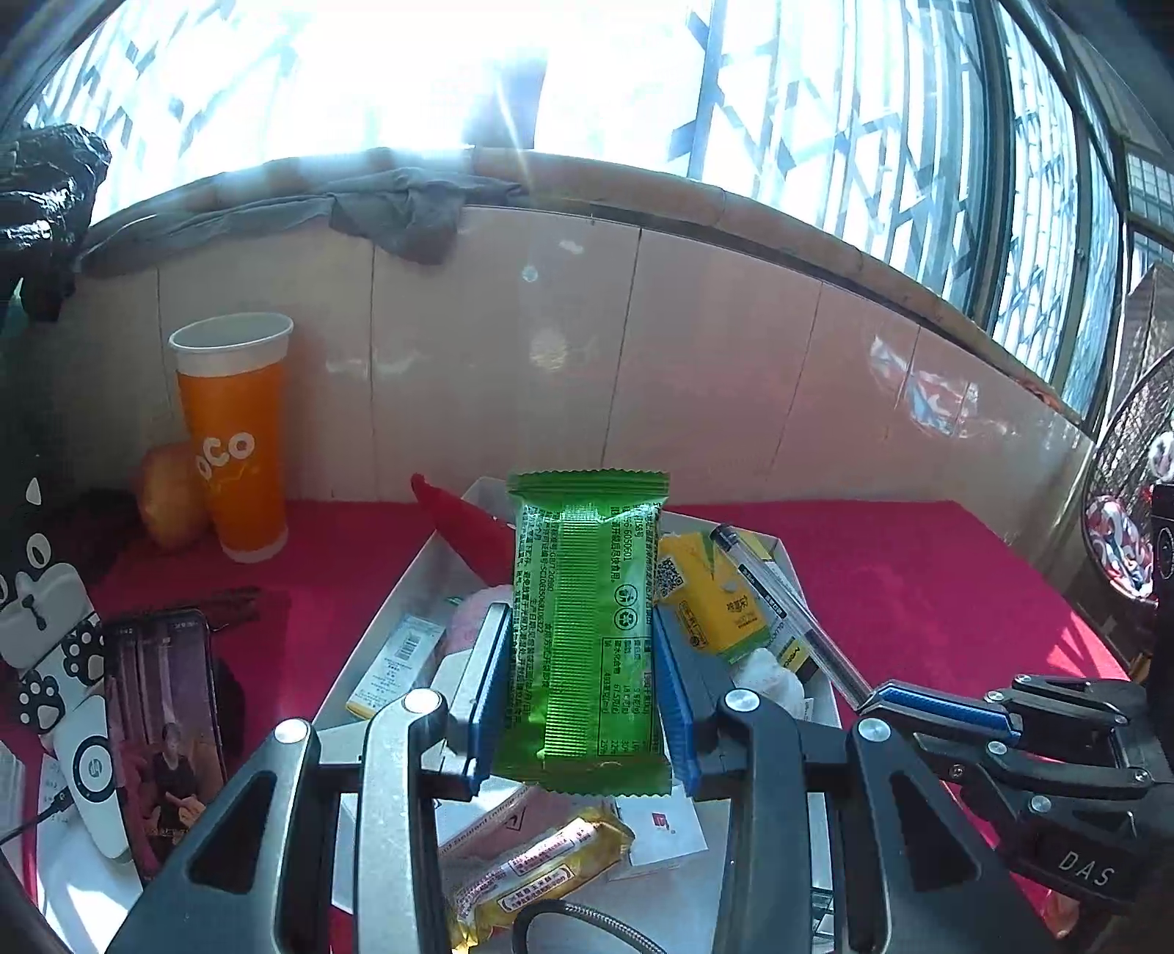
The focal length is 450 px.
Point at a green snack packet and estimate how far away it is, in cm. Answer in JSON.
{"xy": [588, 632], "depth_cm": 11.0}
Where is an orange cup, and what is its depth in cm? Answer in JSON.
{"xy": [235, 434], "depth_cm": 21.4}
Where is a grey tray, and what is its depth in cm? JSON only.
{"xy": [382, 624], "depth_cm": 21.5}
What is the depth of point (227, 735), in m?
0.151
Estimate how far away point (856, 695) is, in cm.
11.5
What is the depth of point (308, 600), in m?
0.259
